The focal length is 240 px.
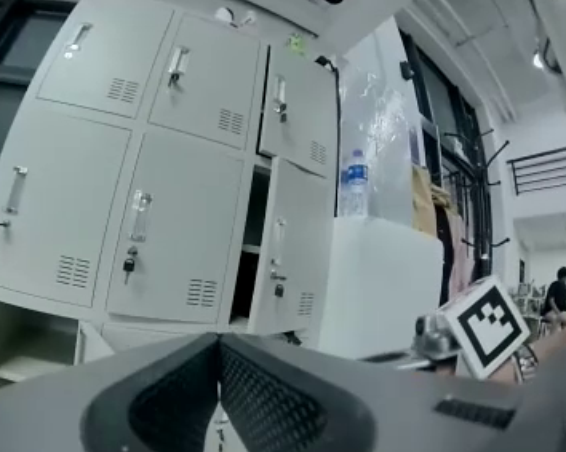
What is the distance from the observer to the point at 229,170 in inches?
22.90

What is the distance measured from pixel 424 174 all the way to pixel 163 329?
4.929 ft

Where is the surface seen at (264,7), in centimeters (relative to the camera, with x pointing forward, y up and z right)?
(124.9, 141.9, -2.4)

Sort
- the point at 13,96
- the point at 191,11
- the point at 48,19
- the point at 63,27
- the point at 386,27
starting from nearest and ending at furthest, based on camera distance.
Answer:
the point at 63,27 < the point at 191,11 < the point at 13,96 < the point at 48,19 < the point at 386,27

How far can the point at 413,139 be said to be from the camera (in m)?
1.991

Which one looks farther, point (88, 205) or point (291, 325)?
point (291, 325)

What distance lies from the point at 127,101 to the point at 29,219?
0.359 meters

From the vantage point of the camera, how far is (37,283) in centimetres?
32.1

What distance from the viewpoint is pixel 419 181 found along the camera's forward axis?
132.6cm

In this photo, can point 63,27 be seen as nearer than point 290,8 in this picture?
Yes

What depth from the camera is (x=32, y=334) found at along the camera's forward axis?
487 mm

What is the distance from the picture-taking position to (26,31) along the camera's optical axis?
2.296 feet

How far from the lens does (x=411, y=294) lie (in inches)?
31.12

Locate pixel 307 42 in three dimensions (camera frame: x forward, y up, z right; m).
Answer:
(1.444, 1.242, 0.238)

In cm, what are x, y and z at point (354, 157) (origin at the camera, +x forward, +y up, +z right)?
(79.4, 22.1, 23.8)

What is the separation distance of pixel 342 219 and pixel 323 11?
1.660 metres

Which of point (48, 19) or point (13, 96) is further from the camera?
point (48, 19)

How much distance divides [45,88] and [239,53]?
554 mm

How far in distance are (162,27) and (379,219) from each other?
838mm

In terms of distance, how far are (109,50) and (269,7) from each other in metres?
1.337

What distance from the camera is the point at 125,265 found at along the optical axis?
0.388 metres

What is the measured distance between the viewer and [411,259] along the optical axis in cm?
79.0

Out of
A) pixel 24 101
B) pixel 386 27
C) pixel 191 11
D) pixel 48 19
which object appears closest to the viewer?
pixel 24 101
